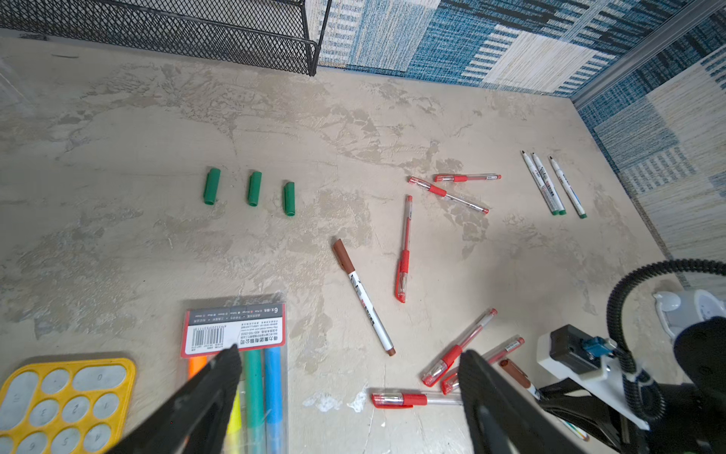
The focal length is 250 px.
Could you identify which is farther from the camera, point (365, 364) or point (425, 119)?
point (425, 119)

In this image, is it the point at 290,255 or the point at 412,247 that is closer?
the point at 290,255

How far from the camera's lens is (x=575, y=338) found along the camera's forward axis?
261 millimetres

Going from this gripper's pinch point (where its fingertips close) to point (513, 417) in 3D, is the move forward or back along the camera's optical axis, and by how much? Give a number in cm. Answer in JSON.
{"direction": "back", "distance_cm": 3.1}

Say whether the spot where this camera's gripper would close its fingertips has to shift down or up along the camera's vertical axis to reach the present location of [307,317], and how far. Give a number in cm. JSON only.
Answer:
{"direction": "down", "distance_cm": 5.1}

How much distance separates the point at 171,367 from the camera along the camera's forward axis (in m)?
0.234

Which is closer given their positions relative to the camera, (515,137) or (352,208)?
(352,208)

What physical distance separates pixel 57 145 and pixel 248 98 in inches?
8.47

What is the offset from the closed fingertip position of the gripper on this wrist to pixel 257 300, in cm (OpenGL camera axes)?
(-10.1, -3.1, -18.1)

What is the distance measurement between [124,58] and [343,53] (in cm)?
32.1

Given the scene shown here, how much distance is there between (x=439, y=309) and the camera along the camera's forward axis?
13.27 inches

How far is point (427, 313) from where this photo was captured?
33.0cm

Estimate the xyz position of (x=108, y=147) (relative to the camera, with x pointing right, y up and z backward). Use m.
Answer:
(-0.278, 0.078, -0.290)

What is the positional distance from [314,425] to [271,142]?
318 mm

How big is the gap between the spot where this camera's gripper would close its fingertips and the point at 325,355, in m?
0.202

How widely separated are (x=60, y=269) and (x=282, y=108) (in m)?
0.301

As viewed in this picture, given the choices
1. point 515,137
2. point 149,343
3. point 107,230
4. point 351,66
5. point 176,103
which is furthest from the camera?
point 515,137

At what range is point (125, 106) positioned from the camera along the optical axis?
1.031 feet

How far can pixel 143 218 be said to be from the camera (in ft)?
0.898

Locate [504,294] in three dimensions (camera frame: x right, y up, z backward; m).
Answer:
(0.228, -0.103, -0.377)

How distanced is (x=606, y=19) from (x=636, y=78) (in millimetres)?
183

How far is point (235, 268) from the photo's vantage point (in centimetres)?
28.2

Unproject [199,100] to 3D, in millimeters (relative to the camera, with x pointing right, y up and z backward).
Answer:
(-207, 153, -348)

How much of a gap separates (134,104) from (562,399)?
62.3cm

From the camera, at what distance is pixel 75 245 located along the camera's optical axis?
24.7 cm

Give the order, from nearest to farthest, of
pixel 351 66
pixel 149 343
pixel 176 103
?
pixel 149 343, pixel 176 103, pixel 351 66

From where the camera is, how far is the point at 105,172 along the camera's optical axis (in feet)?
0.917
